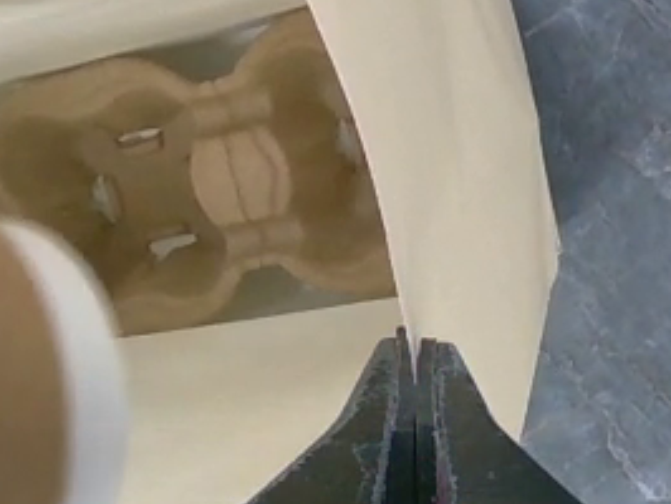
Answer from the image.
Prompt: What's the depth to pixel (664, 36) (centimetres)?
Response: 37.4 cm

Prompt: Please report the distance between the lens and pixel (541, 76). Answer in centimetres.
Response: 38.7 cm

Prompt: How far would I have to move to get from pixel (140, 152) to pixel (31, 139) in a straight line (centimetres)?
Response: 4.1 cm

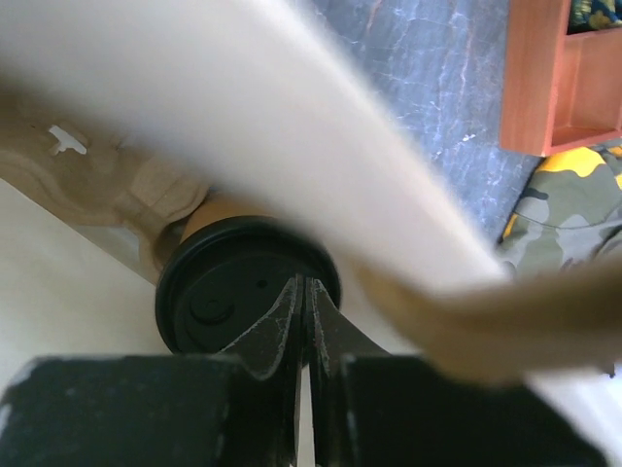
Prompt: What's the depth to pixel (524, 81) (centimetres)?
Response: 31.3 cm

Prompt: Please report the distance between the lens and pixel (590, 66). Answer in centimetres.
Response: 34.5 cm

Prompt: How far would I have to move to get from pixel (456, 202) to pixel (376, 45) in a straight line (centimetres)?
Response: 16.4 cm

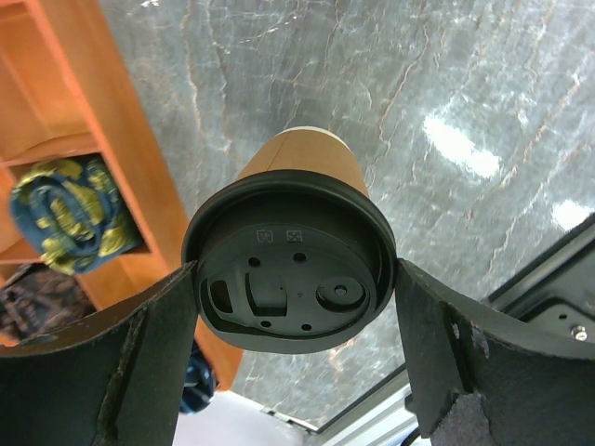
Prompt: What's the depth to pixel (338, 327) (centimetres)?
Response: 14.5 cm

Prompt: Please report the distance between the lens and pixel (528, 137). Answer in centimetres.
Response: 22.6 cm

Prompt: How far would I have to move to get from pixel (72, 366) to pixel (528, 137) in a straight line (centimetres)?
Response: 25.7 cm

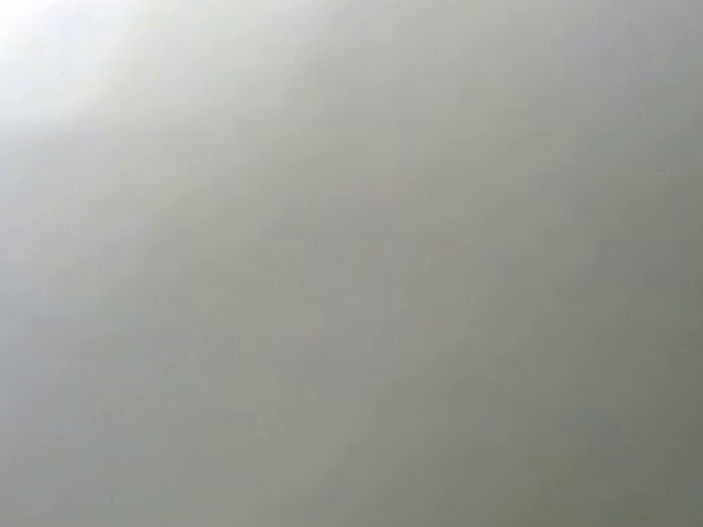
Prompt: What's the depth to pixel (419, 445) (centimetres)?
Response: 4.8 cm

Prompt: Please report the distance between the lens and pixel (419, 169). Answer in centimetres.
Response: 4.6 cm

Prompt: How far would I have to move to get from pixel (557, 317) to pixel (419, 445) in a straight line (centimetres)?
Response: 1.6 cm

